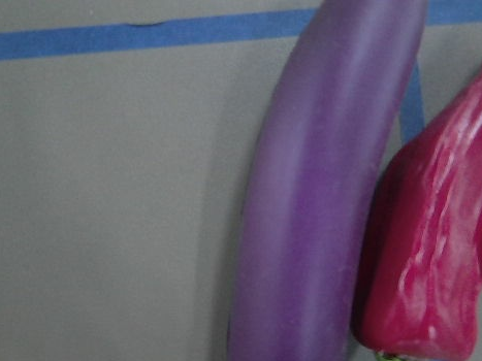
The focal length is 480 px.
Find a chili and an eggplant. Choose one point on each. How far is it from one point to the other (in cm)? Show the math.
Chili: at (449, 228), depth ≈ 14.6 cm
Eggplant: at (311, 258), depth ≈ 14.2 cm
Gap across the image ≈ 4.4 cm
Depth gap = 14.6 − 14.2 = 0.4 cm
Straight-line distance = √(gap across the image² + depth gap²) = √(4.4² + 0.4²) = 4.4 cm
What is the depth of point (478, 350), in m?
0.185
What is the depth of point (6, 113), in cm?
17.4
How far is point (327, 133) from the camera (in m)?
0.145
